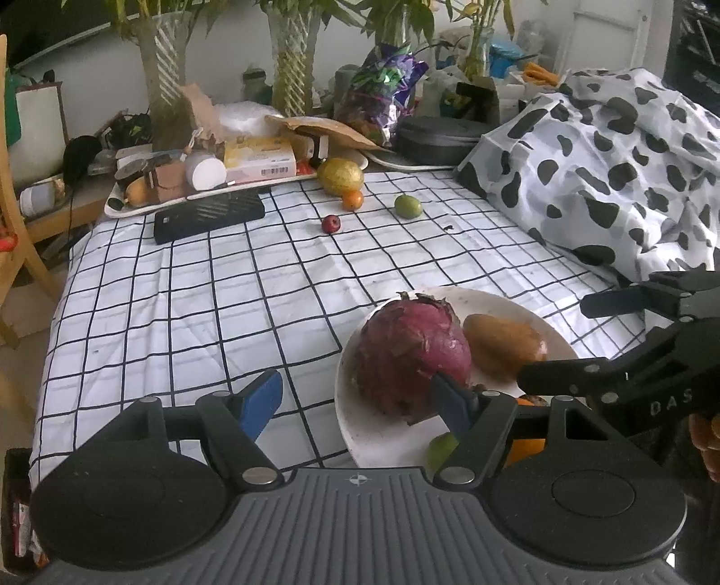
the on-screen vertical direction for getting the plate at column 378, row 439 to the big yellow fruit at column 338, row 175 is up
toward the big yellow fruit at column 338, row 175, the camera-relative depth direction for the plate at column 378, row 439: farther
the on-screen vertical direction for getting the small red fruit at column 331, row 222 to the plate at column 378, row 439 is down
